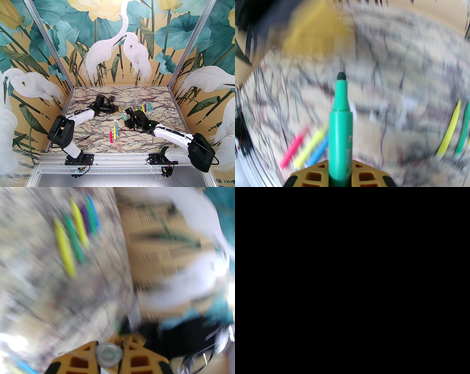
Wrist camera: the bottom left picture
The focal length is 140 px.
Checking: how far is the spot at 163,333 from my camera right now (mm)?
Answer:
192 mm.
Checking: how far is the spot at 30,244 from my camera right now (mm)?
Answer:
187 mm.
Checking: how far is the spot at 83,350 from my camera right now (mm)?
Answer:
74 mm.
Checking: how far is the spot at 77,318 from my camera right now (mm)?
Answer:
298 mm.
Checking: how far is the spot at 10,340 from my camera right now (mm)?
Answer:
142 mm.
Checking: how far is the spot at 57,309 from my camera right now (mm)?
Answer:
245 mm.
